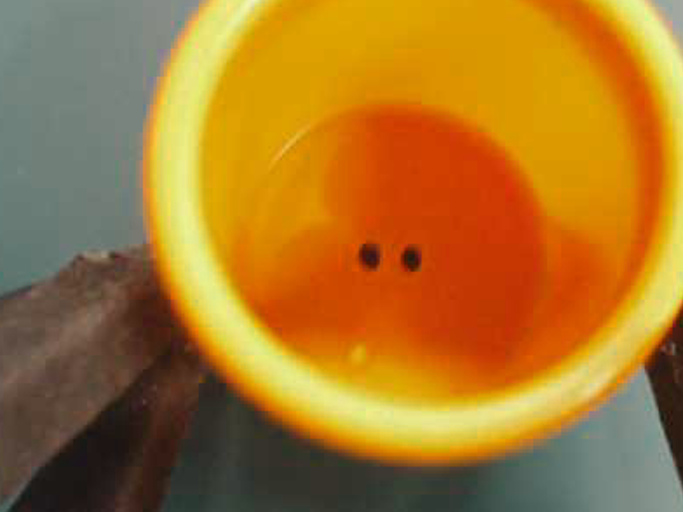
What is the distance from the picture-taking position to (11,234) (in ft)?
0.57

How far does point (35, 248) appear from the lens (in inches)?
6.86

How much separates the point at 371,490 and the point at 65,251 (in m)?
0.06

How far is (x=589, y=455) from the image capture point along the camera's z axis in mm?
170

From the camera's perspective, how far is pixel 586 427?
171 millimetres

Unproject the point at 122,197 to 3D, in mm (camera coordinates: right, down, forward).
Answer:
(-34, -9, 176)

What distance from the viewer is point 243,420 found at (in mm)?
170

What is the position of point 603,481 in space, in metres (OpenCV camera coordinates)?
(0.040, 0.035, 0.169)

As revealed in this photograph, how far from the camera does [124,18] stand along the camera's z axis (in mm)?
182

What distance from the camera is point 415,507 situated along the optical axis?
168mm

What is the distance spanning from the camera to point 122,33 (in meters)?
0.18

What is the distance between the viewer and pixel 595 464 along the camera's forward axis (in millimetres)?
170

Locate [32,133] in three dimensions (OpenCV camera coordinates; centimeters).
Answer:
(-4.9, -2.0, 17.8)
